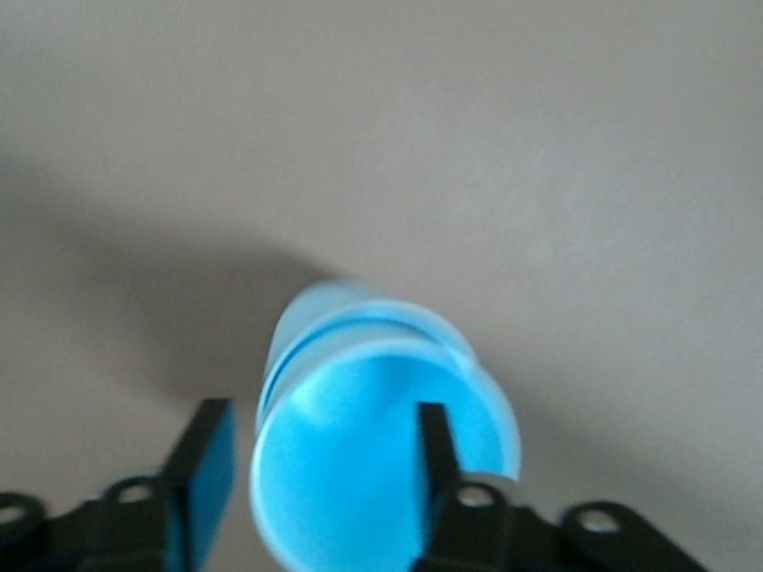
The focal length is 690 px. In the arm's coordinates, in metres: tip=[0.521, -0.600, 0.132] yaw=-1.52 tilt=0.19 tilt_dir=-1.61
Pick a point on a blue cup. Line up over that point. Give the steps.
Blue cup: pixel (314, 421)
Where the gripper would land: (287, 333)
Error right in the image ≈ 0.007 m
Error up in the image ≈ -0.025 m
Image right, in the arm's axes = (cos(yaw), sin(yaw)) = (cos(-1.52), sin(-1.52)) = (0.051, -0.999)
Image up, in the arm's axes = (-sin(yaw), cos(yaw)) = (0.999, 0.051)
Move = error right × image right + error up × image up = 0.007 × (0.051, -0.999) + (-0.025) × (0.999, 0.051) = (-0.025, -0.008) m
Target = tip + move = (0.521, -0.600) + (-0.025, -0.008) = (0.496, -0.608) m
Length of the move = √((-0.025)² + (-0.008)²) = 0.026 m
Lined up before moving (within 0.02 m)? 0.026 ≥ 0.02, so no
